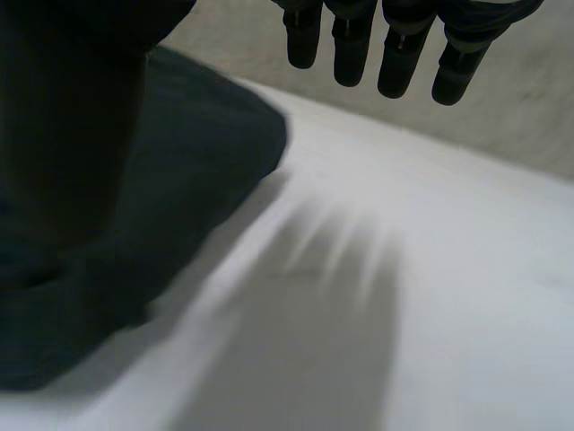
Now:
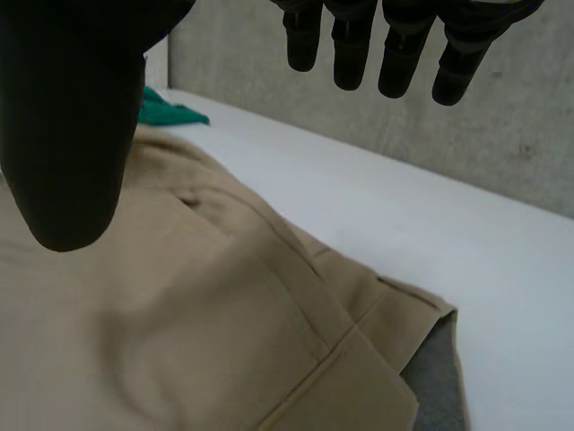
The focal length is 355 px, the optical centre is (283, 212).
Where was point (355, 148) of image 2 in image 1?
[257, 85]
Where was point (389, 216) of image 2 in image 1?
hidden
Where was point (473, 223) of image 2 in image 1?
[351, 134]
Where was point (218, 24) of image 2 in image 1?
out of view
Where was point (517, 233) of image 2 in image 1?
[385, 143]
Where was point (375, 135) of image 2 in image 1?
[274, 71]
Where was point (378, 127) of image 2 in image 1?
[276, 64]
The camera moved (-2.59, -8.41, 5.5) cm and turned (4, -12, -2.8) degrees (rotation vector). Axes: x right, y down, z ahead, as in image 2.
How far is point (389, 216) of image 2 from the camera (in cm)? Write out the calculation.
In image 1: hidden, so can't triangulate
Depth: about 41.4 cm
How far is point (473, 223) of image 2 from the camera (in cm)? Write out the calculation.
In image 1: (351, 134)
Lens distortion: small
With the camera's turn undone = (351, 134) rotated by (-4, 12, 2.8) degrees = (435, 161)
Parallax in y = 161 - 223 = -62 px
Pixels from centre = 161 - 212 = -51 px
Depth = (focal length * move down - pixels from centre * move ahead) / parallax = (355 * (-8.41) - (-51) * 5.5) / (-62) = (-2985.55 - (-280.5)) / (-62) = -2705.05 / (-62) = 43.6 cm
